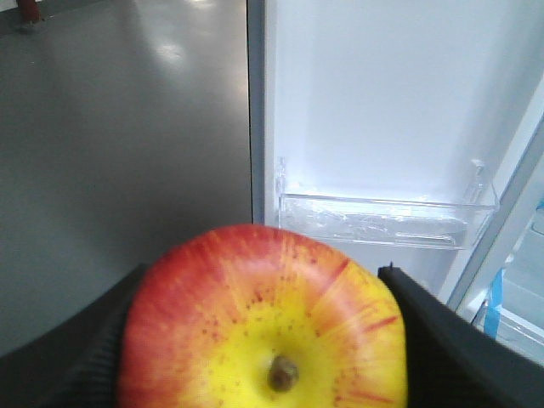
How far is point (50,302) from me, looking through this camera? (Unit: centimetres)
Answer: Somewhere near 131.7 cm.
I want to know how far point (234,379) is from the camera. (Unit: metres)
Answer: That's 0.085 m.
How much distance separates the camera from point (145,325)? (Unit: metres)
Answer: 0.089 m.
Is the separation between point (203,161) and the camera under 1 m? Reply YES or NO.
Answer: NO
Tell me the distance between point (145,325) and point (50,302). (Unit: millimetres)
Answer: ~1429 mm
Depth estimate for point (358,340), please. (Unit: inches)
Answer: It's about 3.5 in away.
